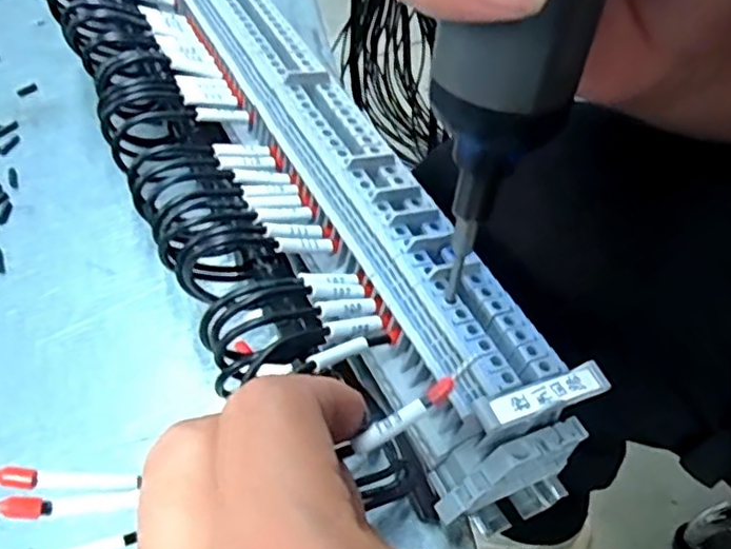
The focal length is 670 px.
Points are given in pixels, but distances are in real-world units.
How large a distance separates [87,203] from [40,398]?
0.104 meters

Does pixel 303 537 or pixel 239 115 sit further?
pixel 239 115

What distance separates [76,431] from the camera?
0.784 feet

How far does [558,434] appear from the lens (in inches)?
7.67

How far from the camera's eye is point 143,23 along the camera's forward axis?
32.3 cm

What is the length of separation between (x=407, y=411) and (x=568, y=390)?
0.165 feet

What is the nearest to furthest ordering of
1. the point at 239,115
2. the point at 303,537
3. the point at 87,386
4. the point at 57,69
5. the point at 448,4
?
the point at 303,537 → the point at 448,4 → the point at 87,386 → the point at 239,115 → the point at 57,69

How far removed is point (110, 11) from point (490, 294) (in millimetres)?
224

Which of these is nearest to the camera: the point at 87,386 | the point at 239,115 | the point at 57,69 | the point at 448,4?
the point at 448,4

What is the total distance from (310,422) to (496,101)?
3.15 inches

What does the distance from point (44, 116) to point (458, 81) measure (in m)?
0.277

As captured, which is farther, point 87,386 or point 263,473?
point 87,386

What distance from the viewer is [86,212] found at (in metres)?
0.315

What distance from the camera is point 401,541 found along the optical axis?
208 millimetres

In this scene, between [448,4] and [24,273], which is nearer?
[448,4]

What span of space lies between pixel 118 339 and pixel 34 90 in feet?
0.584

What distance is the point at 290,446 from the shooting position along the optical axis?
0.120 metres

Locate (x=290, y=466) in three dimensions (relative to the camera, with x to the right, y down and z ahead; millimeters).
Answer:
(-13, 34, 116)

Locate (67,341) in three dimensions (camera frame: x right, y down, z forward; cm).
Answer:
(-11.4, 2.7, 26.7)

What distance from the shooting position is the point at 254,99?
11.14 inches

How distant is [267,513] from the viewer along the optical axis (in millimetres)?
108

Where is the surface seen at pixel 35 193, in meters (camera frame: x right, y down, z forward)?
(-0.150, -0.035, 0.324)

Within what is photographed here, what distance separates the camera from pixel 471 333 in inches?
7.73
